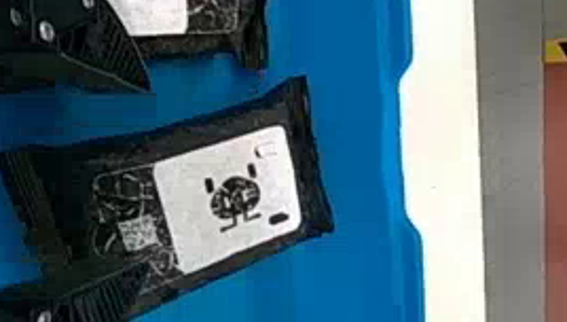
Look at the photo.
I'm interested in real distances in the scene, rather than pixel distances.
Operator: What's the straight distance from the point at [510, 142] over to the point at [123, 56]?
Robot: about 202.3 cm
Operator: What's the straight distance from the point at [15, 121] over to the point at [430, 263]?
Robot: about 30.7 cm
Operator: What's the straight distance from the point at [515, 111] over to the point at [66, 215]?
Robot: about 204.2 cm
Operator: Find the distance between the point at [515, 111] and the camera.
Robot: about 191.1 cm
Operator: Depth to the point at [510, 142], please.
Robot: about 191.2 cm
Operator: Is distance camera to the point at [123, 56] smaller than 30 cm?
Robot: yep
